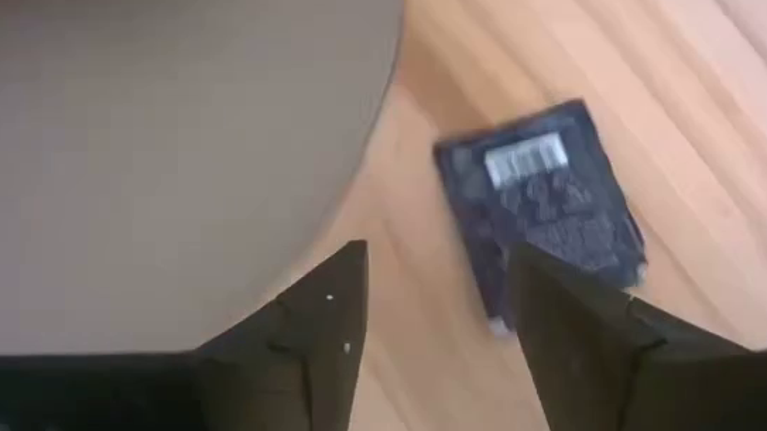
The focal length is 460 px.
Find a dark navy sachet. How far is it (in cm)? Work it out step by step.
Pixel: (541, 209)
Endpoints: (463, 240), (620, 186)
Span in pixels = sqrt((620 - 463)^2 + (240 - 186)^2) = 166 px
Real span: about 6.8 cm
Distance = focal length * real span / span in pixels = 460 * 6.8 / 166 = 18.8 cm
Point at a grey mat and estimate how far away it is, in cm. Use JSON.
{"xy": [164, 109], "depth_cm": 17.5}
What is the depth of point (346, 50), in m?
0.184
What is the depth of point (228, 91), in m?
0.178
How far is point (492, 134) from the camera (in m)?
0.179
